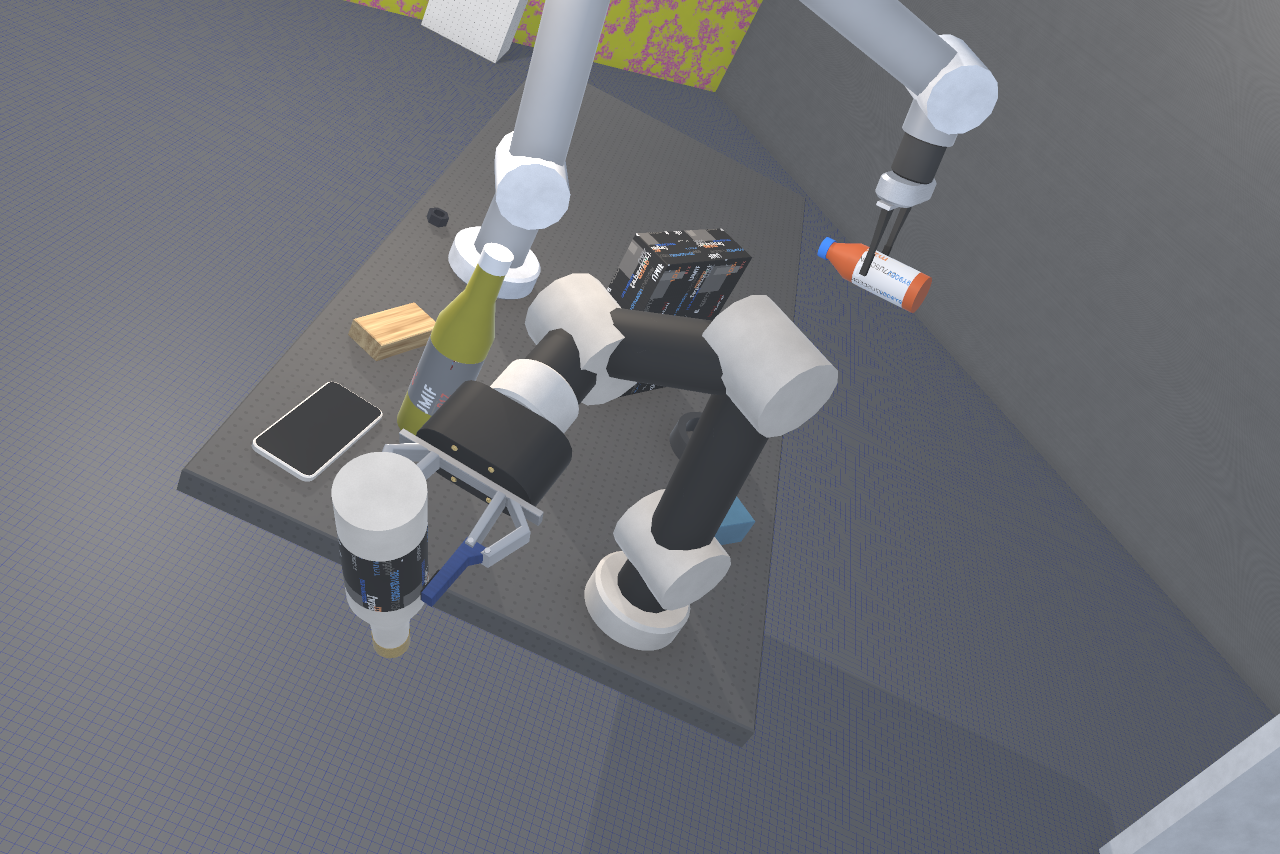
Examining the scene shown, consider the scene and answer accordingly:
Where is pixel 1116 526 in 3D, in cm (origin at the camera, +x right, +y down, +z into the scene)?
(147.8, 30.9, 333.9)

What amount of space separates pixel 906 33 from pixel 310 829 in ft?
4.428

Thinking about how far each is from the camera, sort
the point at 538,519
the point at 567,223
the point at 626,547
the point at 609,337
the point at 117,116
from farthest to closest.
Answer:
1. the point at 117,116
2. the point at 567,223
3. the point at 626,547
4. the point at 609,337
5. the point at 538,519

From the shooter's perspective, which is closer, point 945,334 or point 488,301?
point 488,301

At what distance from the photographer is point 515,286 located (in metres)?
1.396

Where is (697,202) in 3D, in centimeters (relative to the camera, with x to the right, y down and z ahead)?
(10.2, -40.0, 191.7)

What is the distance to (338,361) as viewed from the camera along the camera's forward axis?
117.3 centimetres

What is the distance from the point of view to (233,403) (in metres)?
2.124

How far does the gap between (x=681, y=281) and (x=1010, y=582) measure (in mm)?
1977

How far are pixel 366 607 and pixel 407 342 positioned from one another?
1.691 ft

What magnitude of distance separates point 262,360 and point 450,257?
39.68 inches

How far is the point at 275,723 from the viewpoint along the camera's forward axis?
65.38 inches

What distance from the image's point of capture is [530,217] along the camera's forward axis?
52.67 inches

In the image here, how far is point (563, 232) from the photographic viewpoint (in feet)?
5.301

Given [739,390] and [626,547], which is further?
[626,547]

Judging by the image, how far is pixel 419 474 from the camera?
70.3cm

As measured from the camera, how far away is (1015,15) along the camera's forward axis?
11.892 ft
